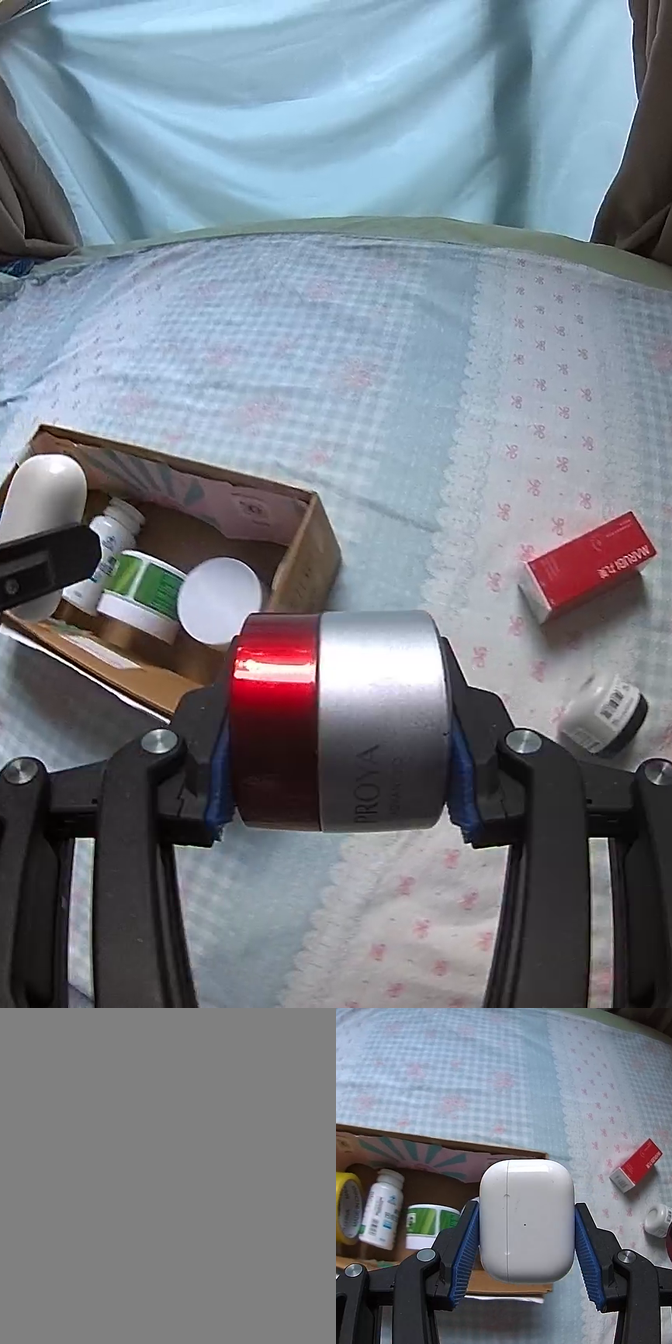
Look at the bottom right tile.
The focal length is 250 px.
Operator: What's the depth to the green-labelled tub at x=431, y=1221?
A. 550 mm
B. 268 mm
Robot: B
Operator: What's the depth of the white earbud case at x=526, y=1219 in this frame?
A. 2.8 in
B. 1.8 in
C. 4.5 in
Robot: C
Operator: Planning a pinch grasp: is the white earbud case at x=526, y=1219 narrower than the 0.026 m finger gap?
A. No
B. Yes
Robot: A
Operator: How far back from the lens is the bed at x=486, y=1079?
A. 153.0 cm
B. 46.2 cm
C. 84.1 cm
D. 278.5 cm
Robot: B
